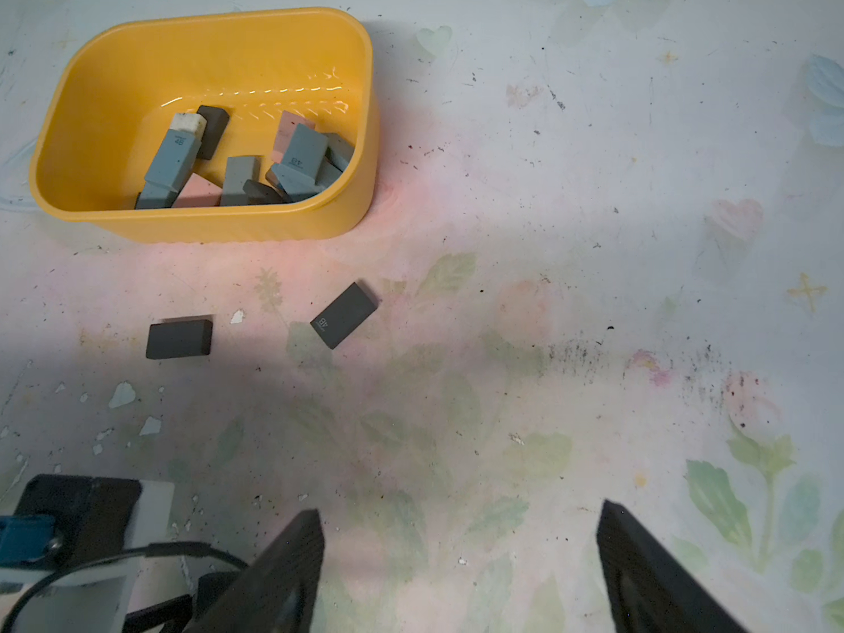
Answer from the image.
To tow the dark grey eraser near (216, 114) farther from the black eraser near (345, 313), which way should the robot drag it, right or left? left
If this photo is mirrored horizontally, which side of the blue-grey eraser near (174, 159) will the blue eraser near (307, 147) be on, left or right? left
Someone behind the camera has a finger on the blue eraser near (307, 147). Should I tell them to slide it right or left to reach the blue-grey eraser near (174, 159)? left
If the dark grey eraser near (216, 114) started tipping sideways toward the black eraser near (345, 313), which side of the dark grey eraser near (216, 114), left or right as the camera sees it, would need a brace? right
